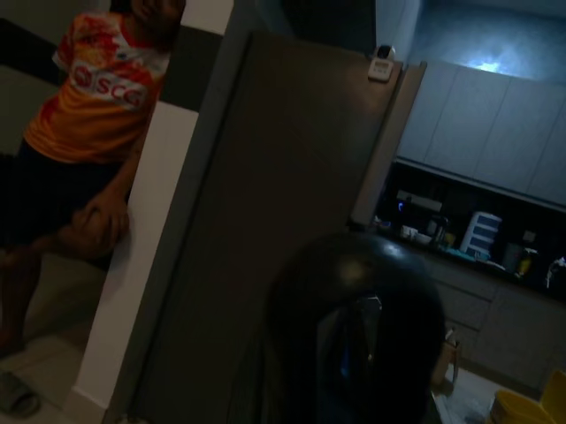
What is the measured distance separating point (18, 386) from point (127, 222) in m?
0.691

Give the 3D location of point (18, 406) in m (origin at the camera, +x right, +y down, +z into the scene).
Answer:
(-0.835, 0.613, 1.135)

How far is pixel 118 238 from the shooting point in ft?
3.405

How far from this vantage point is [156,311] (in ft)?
3.811

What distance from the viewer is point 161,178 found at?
1.062m

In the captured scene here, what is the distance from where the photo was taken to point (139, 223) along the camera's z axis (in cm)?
106.9

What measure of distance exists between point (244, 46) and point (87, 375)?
1.162m

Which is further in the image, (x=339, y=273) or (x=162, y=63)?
(x=162, y=63)

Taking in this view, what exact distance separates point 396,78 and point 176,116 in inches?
25.99

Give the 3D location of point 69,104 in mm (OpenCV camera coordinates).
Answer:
(-689, -340, 1146)

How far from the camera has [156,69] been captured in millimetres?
1126

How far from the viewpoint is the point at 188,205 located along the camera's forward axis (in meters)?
1.138

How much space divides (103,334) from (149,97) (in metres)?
0.755

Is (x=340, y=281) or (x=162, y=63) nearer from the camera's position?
(x=340, y=281)

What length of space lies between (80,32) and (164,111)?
1.259ft

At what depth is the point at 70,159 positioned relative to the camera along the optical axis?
1167 mm

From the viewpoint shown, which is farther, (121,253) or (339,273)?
(121,253)

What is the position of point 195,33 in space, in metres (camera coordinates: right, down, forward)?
(-0.267, -0.527, 1.060)

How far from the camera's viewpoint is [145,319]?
44.28 inches

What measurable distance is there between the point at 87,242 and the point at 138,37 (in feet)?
2.103

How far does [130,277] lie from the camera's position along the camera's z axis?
3.517 ft
